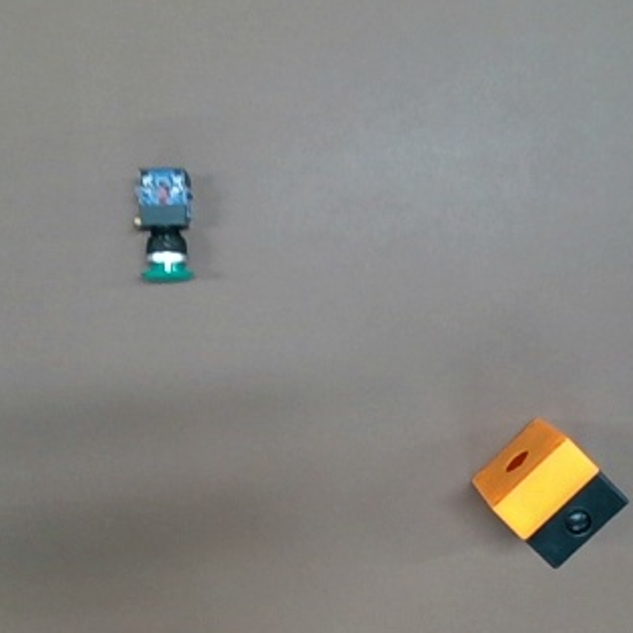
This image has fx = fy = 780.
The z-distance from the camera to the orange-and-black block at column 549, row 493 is 53.7 centimetres.
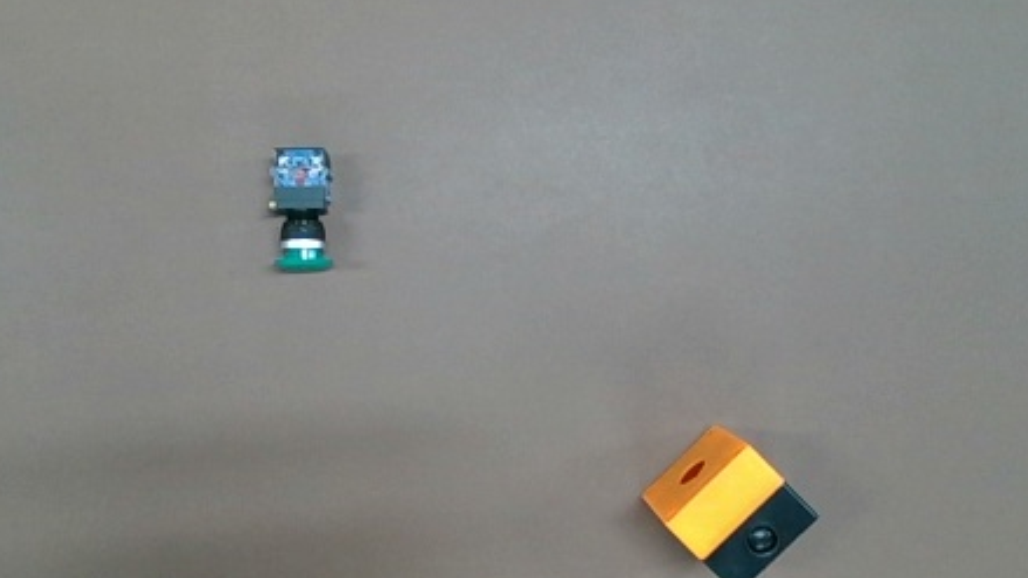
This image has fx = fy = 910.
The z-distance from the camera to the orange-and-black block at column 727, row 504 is 55.8 centimetres.
